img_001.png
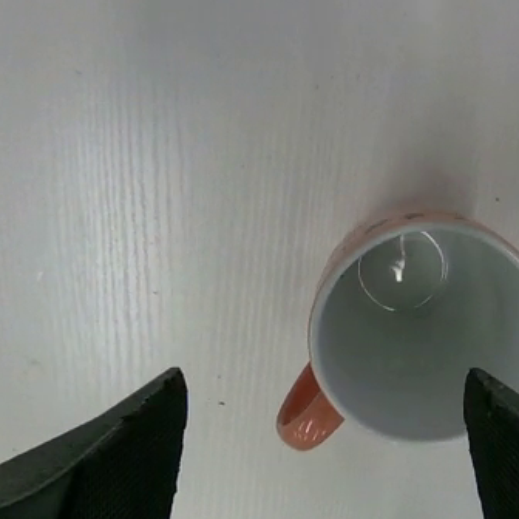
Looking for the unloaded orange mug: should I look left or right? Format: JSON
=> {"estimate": "right"}
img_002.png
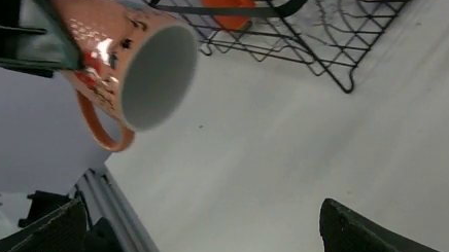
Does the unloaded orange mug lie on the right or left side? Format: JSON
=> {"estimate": "left"}
